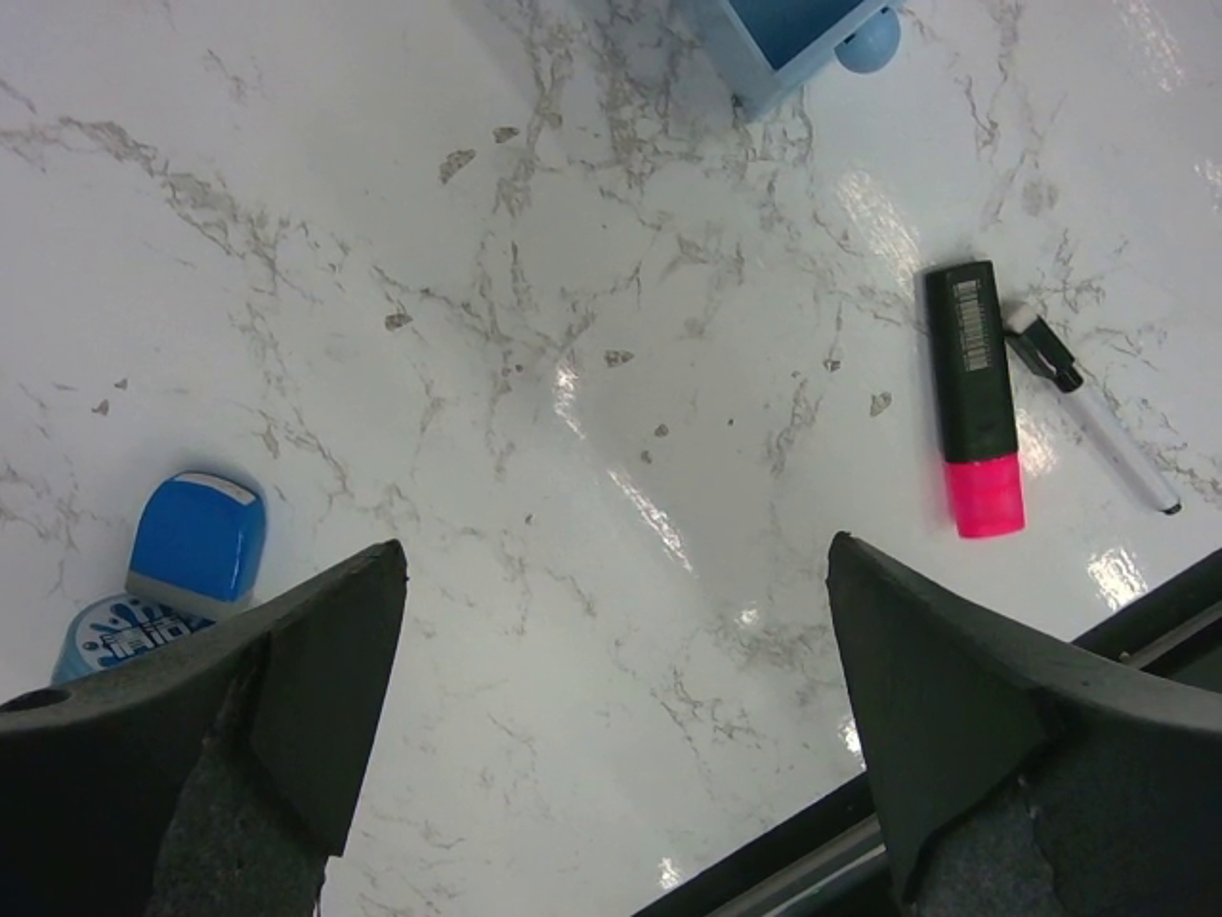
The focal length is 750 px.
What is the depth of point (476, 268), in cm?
28.1
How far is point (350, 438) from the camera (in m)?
0.30
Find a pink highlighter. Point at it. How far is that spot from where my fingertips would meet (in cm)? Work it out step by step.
Where the fingertips would meet: pixel (613, 555), depth ≈ 14.9 cm
Pink highlighter: pixel (961, 295), depth ≈ 27.0 cm
Forward = object depth − fingertip depth = 27.0 − 14.9 = 12.1 cm
Right of the fingertips ≈ 12.5 cm
Down from the fingertips ≈ -7.9 cm
Straight-line distance = √(forward² + right² + down²) = √(12.1² + 12.5² + (-7.9)²) = 19.1 cm
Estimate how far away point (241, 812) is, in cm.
8.6
